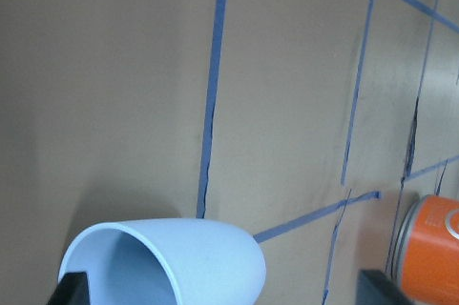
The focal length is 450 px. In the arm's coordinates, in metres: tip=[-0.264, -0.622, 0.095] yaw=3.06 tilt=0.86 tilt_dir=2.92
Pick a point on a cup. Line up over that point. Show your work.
Cup: at (175, 282)
Where the gripper would land: (107, 228)
Offset right in the image: about 0.004 m
Offset up in the image: about -0.015 m
Image right, in the arm's axes = (cos(yaw), sin(yaw)) = (cos(3.06), sin(3.06)) = (-0.997, 0.082)
Image up, in the arm's axes = (-sin(yaw), cos(yaw)) = (-0.082, -0.997)
Move = offset right * image right + offset up * image up = 0.004 * (-0.997, 0.082) + (-0.015) * (-0.082, -0.997) = (-0.003, 0.015) m
Target = tip + move = (-0.264, -0.622) + (-0.003, 0.015) = (-0.267, -0.607) m
Distance to move = sqrt((-0.003)^2 + 0.015^2) = 0.015 m
Lined up to begin with (within 0.02 m)? 0.015 < 0.02, so yes
